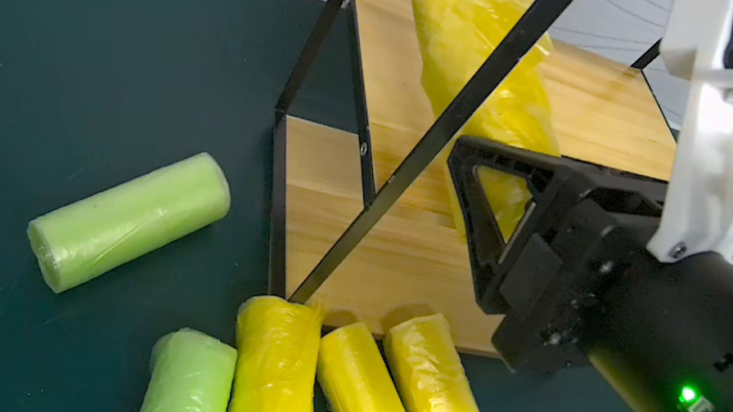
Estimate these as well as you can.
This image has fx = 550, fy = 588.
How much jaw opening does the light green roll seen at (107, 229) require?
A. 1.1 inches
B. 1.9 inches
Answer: B
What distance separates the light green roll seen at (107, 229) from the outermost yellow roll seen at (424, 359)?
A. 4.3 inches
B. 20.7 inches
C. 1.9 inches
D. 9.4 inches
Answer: D
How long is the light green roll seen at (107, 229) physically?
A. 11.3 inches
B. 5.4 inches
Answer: B
